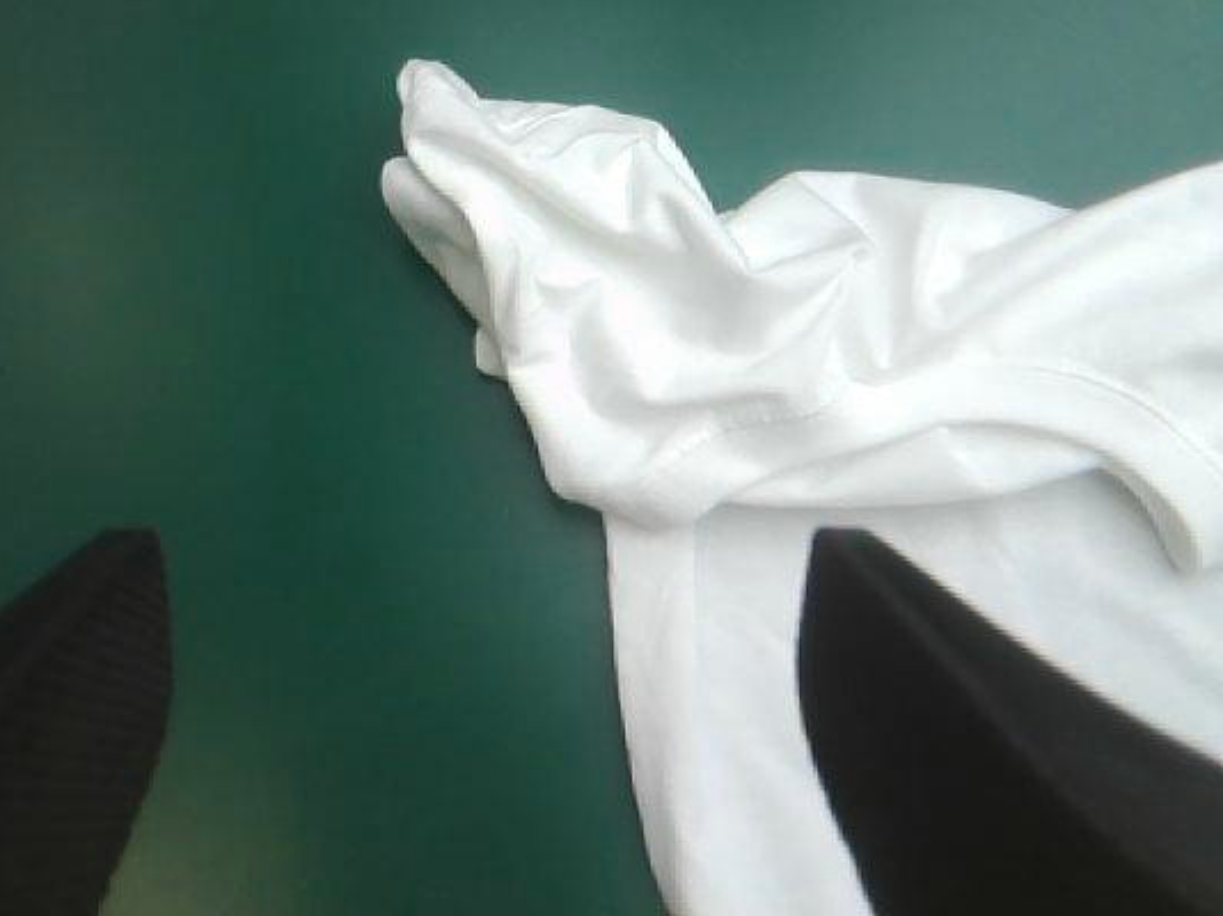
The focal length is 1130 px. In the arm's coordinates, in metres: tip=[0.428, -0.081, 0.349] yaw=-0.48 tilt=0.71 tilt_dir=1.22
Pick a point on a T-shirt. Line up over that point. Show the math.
T-shirt: pixel (972, 376)
Spot straight below the gripper: (579, 673)
Gap right in the image ~ 0.134 m
Gap up in the image ~ 0.089 m
Image right, in the arm's axes = (cos(yaw), sin(yaw)) = (cos(-0.48), sin(-0.48)) = (0.887, -0.462)
Image up, in the arm's axes = (-sin(yaw), cos(yaw)) = (0.462, 0.887)
Move = gap right * image right + gap up * image up = 0.134 * (0.887, -0.462) + 0.089 * (0.462, 0.887) = (0.160, 0.017) m
New position = tip + move = (0.428, -0.081) + (0.160, 0.017) = (0.588, -0.064) m
Distance to move = sqrt(0.160**2 + 0.017**2) = 0.161 m
Already lined up (within 0.02 m)? 0.161 >= 0.02, so no
